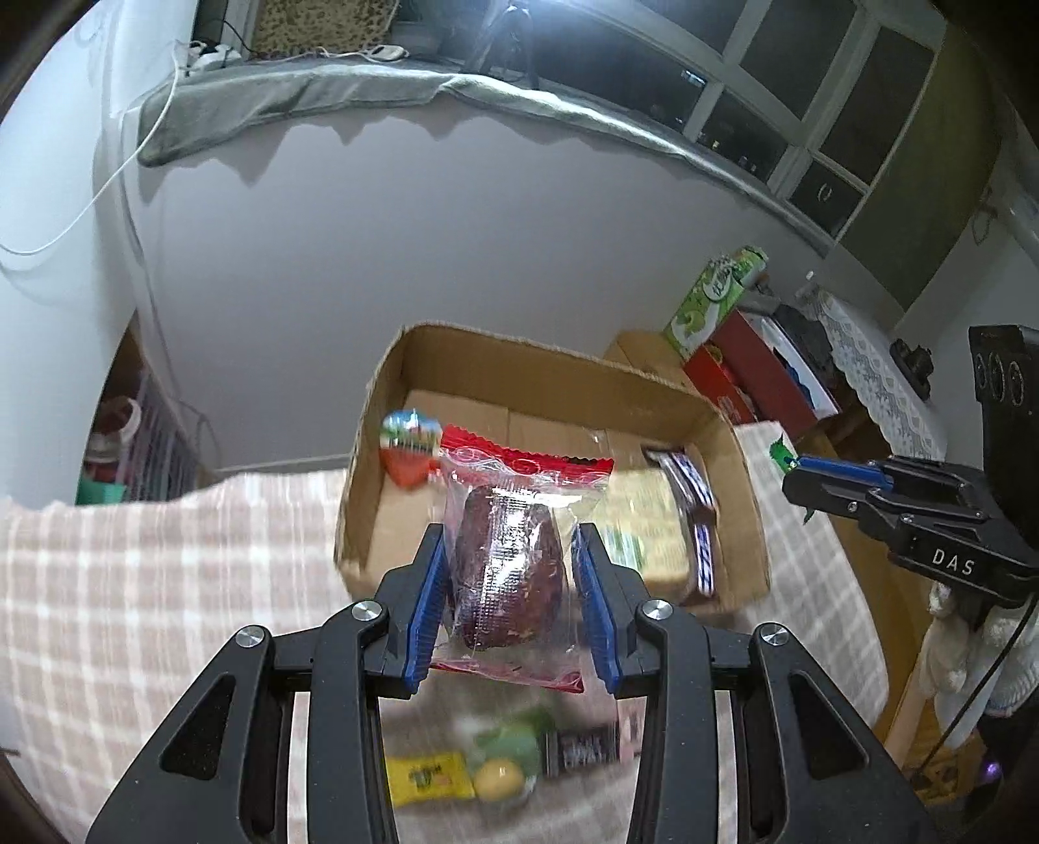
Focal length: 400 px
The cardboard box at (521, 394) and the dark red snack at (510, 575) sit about 20.3cm from each other.
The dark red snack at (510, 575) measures 3.0cm across.
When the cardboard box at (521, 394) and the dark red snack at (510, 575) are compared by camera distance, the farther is the cardboard box.
